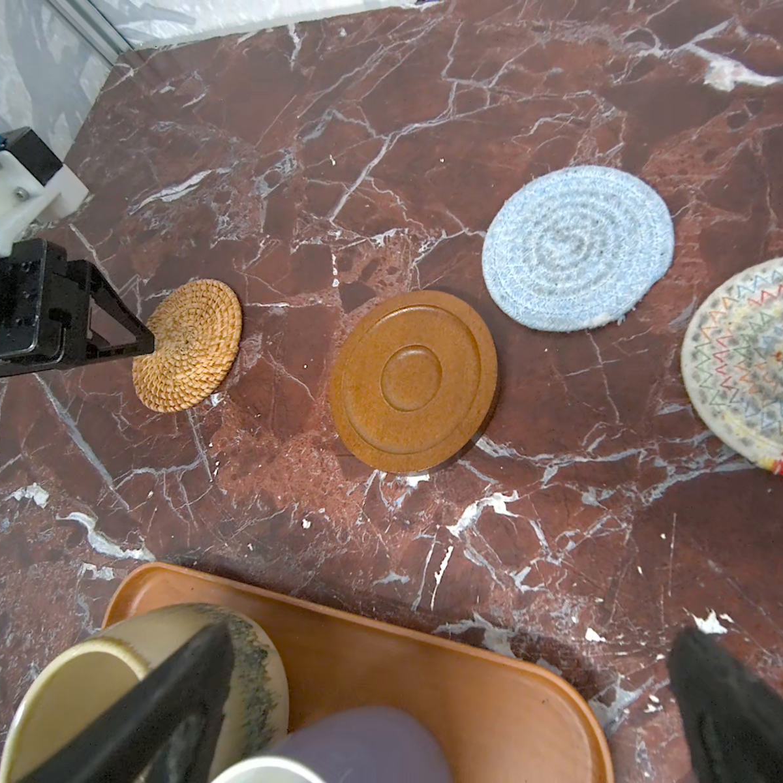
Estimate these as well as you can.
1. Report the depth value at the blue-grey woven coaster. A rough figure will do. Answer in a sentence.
It's about 26 centimetres away.
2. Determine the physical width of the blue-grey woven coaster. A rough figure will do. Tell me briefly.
Maybe 11 centimetres.
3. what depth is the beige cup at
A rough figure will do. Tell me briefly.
19 centimetres.
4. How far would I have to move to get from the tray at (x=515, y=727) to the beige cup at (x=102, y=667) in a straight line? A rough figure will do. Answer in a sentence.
The distance is about 19 centimetres.
